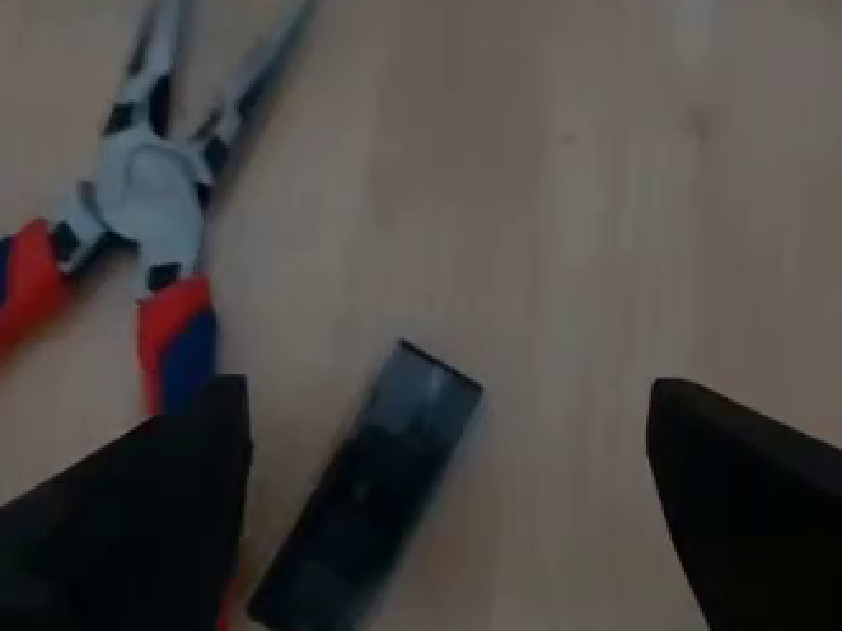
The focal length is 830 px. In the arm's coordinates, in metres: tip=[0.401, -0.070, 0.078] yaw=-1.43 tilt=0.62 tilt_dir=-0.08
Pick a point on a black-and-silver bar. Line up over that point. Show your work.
Black-and-silver bar: pixel (367, 497)
Going straight down, the gripper lands at: (366, 434)
Gap right in the image ≈ 0.000 m
Gap up in the image ≈ -0.012 m
Image right, in the arm's axes = (cos(yaw), sin(yaw)) = (cos(-1.43), sin(-1.43)) = (0.140, -0.990)
Image up, in the arm's axes = (-sin(yaw), cos(yaw)) = (0.990, 0.140)
Move = gap right * image right + gap up * image up = 0.000 * (0.140, -0.990) + (-0.012) * (0.990, 0.140) = (-0.012, -0.002) m
New position = tip + move = (0.401, -0.070) + (-0.012, -0.002) = (0.389, -0.072) m
Length of the move = sqrt((-0.012)^2 + (-0.002)^2) = 0.012 m
Lined up before the move (within 0.02 m)? 0.012 < 0.02, so yes
